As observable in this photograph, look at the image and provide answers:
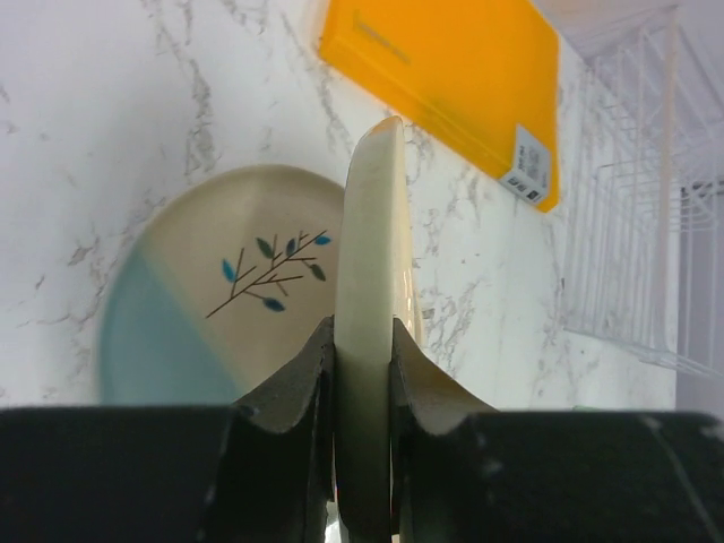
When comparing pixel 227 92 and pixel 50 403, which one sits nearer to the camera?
pixel 50 403

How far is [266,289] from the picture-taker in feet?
0.808

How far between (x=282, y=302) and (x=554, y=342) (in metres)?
0.378

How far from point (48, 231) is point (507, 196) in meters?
0.400

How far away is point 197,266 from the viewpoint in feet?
0.723

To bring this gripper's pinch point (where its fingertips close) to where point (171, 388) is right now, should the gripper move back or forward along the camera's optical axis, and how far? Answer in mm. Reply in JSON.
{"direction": "forward", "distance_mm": 57}

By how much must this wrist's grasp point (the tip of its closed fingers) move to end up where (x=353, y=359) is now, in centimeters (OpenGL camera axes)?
(-0.2, -0.2, 4.2)

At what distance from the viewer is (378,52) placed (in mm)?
337

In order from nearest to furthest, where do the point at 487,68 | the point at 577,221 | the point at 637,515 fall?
the point at 637,515 → the point at 487,68 → the point at 577,221

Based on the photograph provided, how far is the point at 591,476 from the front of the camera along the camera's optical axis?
0.031 metres

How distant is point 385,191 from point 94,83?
20.6 cm

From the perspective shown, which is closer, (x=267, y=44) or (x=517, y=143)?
(x=267, y=44)

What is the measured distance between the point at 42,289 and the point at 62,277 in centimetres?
1.0

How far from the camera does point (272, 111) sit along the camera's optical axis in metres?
0.302

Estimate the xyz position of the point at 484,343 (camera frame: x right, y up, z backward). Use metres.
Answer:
(0.113, -0.068, -0.431)

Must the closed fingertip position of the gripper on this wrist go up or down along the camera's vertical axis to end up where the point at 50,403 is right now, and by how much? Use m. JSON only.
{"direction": "down", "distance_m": 0.046}

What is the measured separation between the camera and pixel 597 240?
595mm

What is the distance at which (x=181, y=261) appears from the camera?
0.704 feet

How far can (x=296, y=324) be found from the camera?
25.8 centimetres

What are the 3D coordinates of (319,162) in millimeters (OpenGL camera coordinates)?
(-36, 81, -324)

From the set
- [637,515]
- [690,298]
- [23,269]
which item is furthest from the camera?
[690,298]

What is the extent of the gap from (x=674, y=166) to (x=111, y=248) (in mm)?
927

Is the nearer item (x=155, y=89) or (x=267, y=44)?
(x=155, y=89)

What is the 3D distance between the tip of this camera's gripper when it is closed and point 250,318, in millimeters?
108

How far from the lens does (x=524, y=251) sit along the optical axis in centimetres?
48.3

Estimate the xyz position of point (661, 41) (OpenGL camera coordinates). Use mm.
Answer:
(369, 292, -551)

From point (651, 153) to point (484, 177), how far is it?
48.2 cm
